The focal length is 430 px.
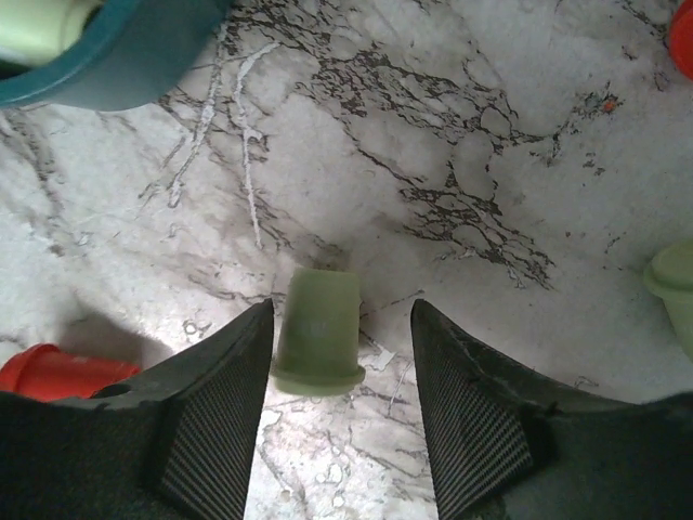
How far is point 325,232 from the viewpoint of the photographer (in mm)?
168

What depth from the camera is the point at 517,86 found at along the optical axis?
15.6 cm

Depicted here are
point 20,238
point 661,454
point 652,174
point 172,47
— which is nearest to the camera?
point 661,454

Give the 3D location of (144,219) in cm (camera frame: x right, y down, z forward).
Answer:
(-8.3, -1.8, 17.2)

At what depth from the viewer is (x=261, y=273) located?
0.565ft

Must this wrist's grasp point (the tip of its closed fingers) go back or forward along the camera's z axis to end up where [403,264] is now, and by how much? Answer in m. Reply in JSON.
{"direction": "forward", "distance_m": 0.019}

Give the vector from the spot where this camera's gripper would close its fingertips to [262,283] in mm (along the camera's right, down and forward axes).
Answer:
(-29, -10, 24)

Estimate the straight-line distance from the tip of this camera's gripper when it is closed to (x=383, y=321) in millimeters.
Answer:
31

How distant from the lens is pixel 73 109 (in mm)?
167

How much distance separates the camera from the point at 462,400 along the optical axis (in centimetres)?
8.4

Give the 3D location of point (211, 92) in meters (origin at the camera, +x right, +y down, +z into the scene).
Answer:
(-0.053, -0.065, 0.163)

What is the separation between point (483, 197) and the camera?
0.532 feet

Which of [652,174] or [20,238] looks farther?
[20,238]

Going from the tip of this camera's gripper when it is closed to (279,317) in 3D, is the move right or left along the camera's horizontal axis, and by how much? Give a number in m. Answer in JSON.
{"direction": "left", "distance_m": 0.023}

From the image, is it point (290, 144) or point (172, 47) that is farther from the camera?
point (290, 144)

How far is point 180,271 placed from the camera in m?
0.174

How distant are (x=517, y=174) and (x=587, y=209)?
0.098 feet

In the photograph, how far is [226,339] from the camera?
0.345 ft

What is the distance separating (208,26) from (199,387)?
12.9cm

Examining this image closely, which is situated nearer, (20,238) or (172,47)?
(172,47)

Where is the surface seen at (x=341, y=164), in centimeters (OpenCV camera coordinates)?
(-0.3, -3.8, 16.4)

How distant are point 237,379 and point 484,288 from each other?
0.352ft

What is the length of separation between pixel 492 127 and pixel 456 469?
121 mm

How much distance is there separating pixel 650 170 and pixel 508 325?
0.078 meters

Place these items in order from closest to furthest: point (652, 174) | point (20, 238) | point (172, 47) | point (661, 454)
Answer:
point (661, 454)
point (172, 47)
point (652, 174)
point (20, 238)

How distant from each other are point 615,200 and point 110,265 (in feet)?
0.662

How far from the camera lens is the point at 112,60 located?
111mm
